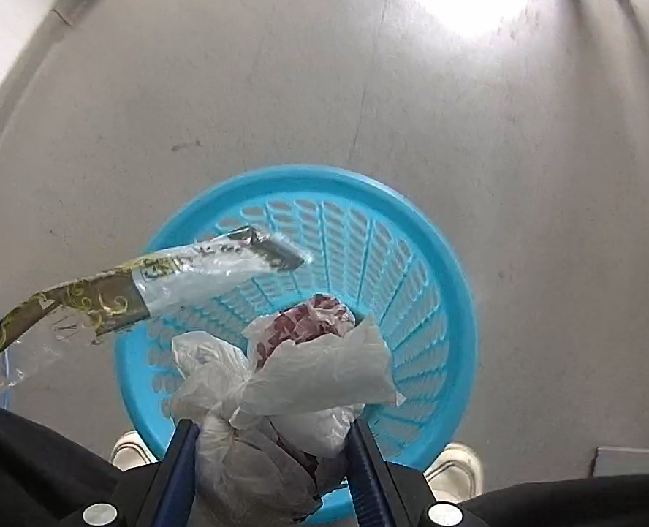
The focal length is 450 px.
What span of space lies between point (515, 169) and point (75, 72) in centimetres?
83.2

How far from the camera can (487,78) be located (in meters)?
0.674

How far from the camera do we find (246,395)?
109mm

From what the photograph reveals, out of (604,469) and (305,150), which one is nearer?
(604,469)

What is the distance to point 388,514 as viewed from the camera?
76mm

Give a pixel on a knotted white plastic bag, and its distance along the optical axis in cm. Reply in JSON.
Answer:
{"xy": [275, 416], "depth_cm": 10.7}

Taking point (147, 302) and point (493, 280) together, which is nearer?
point (147, 302)

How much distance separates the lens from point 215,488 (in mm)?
99

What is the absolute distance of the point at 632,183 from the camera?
0.596 metres

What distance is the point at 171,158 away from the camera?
66.1 cm

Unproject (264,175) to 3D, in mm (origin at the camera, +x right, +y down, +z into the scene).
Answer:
(-46, -71, 350)

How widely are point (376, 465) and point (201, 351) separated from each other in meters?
0.069

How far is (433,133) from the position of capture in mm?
641

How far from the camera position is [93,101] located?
0.724 m

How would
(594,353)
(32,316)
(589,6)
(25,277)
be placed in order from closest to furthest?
(32,316)
(594,353)
(25,277)
(589,6)

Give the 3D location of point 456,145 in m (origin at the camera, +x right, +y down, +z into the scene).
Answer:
(0.196, -0.176, 0.631)

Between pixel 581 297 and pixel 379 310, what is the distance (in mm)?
296

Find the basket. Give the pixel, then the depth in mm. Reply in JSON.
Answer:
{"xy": [422, 270], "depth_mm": 347}

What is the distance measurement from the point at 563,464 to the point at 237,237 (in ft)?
1.630
